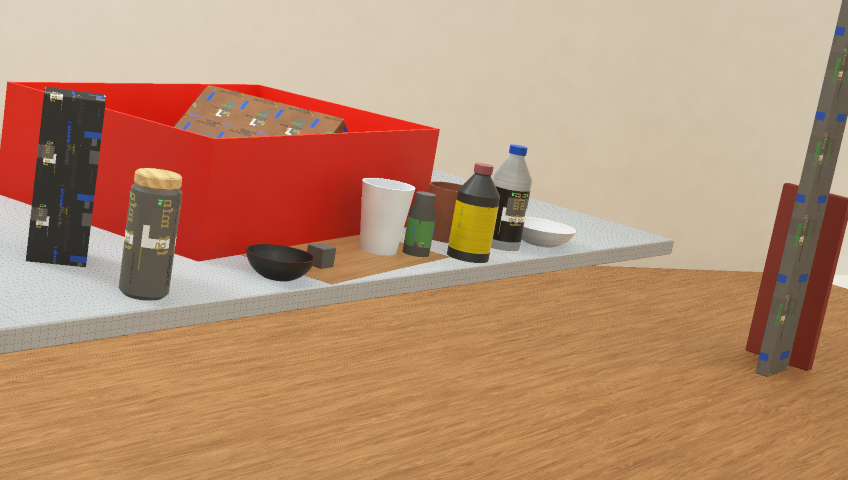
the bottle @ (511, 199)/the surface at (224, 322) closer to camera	The bottle @ (511, 199)
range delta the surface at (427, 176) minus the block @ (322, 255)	0.41 m
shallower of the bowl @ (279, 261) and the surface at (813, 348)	The bowl @ (279, 261)
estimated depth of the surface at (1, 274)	1.57 m
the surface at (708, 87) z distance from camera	5.70 m
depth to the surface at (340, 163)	2.03 m
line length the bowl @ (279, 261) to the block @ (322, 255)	0.14 m
